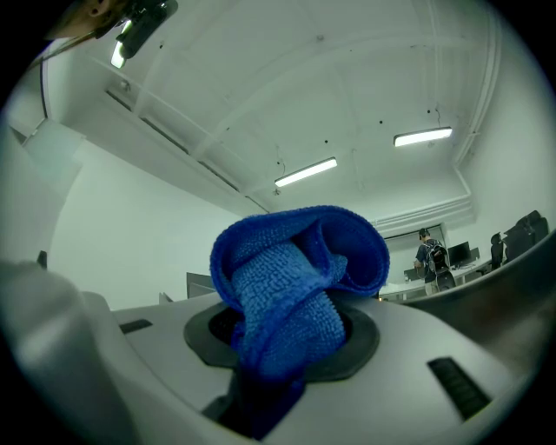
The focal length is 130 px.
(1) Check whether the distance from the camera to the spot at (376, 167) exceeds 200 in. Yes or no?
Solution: no
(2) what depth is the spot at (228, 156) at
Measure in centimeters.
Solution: 259.1 cm
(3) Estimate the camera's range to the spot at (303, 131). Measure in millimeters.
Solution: 2071 mm
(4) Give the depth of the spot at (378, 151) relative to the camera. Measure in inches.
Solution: 85.2 in
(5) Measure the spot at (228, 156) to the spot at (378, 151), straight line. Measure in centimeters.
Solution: 316.9 cm
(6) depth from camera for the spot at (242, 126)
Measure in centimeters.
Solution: 197.3 cm
